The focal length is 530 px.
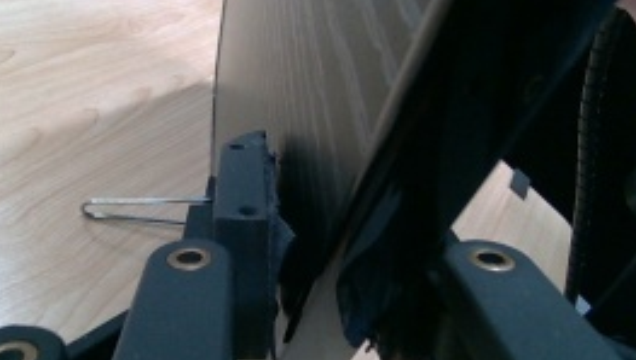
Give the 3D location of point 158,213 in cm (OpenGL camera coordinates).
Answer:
(-9.6, -2.0, -30.6)

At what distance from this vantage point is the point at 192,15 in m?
0.449

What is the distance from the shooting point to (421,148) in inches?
2.47

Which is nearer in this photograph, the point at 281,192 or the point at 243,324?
the point at 243,324

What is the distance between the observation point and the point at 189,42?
0.425 meters

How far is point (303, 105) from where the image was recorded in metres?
0.097

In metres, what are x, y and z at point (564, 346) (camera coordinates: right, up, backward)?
(0.028, -0.019, -0.064)

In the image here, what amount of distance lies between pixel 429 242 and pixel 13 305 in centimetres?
22.6

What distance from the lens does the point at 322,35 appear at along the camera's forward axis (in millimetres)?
87

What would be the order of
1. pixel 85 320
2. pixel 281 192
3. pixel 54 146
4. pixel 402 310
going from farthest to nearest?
pixel 54 146, pixel 85 320, pixel 281 192, pixel 402 310

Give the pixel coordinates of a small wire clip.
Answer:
(141, 208)

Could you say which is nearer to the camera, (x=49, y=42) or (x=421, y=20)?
(x=421, y=20)

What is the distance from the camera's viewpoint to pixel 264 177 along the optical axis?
9.8 cm

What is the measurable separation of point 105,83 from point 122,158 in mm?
65

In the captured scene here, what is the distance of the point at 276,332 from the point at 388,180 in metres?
0.044

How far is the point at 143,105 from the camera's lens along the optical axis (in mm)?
352

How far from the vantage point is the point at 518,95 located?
5.7 cm

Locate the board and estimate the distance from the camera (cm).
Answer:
[322, 64], 8.6 cm

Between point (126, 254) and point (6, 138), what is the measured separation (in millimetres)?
95
